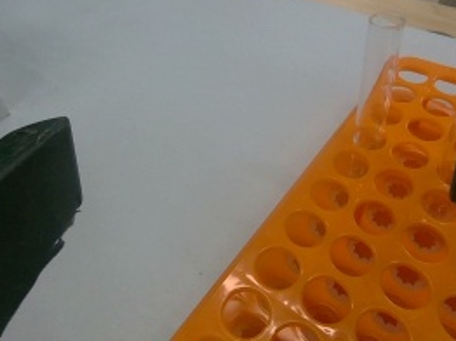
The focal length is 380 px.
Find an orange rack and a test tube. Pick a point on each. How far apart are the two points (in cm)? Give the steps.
Orange rack: at (364, 265), depth ≈ 15.8 cm
Test tube: at (385, 26), depth ≈ 15.9 cm
Difference across the image ≈ 10.1 cm
Depth difference = 15.9 − 15.8 = 0.1 cm
Distance = √(difference across the image² + depth difference²) = √(10.1² + 0.1²) = 10.1 cm
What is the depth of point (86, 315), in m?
0.195
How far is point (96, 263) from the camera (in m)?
0.216
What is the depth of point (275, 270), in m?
0.160
